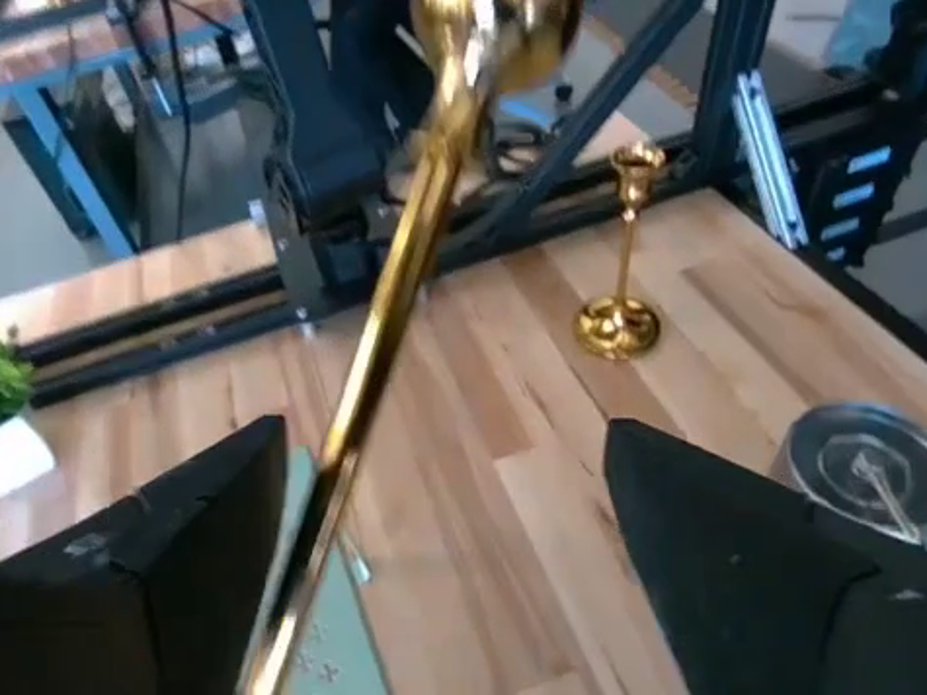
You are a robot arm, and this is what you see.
the lid separation from fingertips (inches): 12.6
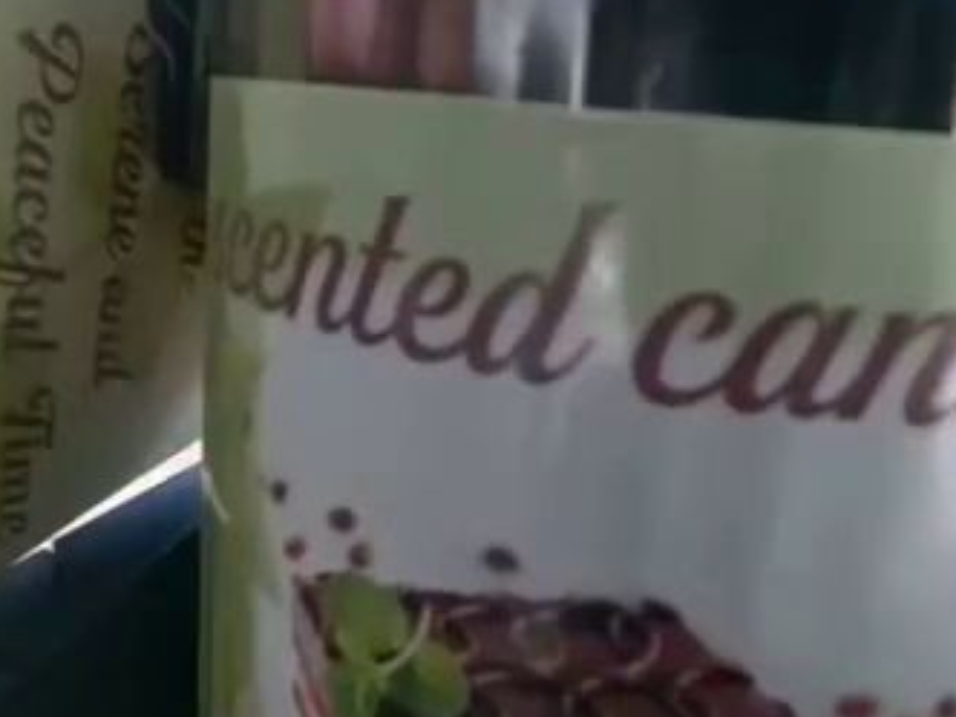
the visible label at (729, 418) separation from fingertips (inches): 2.4
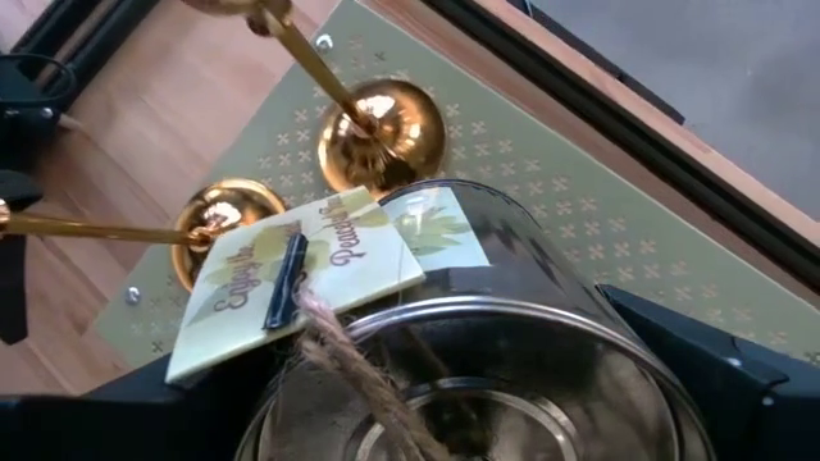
the paper tag at (363, 266) separation from fingertips (inches): 1.7
